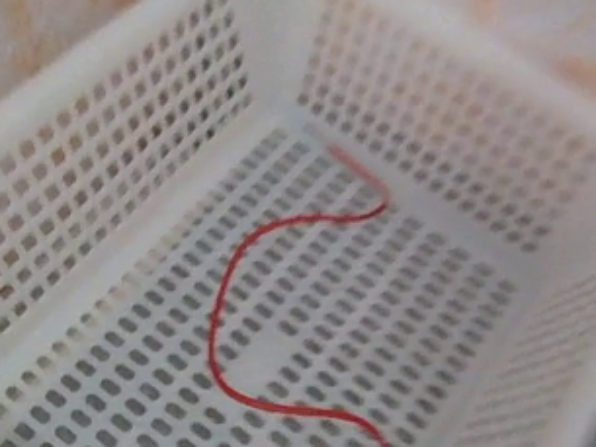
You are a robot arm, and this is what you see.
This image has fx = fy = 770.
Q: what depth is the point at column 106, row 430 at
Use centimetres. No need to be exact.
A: ~36 centimetres
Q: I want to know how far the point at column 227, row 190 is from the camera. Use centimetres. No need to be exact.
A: ~43 centimetres
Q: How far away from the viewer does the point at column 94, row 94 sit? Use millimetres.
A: ~354 millimetres
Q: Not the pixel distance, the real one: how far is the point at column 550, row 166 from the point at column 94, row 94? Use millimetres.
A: ~221 millimetres
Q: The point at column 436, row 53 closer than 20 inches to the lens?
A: yes
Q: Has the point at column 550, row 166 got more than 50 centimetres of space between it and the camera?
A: no
